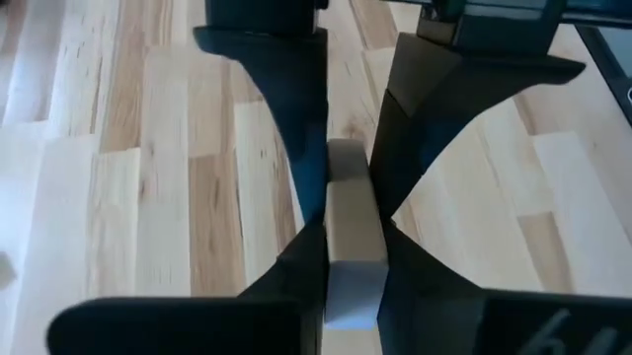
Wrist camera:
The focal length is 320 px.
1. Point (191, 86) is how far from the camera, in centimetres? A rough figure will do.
Point (191, 86) sits about 32 centimetres away.
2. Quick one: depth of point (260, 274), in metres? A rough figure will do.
Approximately 0.25 metres.
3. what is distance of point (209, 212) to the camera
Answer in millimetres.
Estimated at 273 millimetres.
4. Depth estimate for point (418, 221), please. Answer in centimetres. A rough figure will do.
That's 27 centimetres.
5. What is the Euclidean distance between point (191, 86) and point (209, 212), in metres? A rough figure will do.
Just about 0.13 metres.
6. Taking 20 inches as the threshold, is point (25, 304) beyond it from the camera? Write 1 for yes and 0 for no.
0
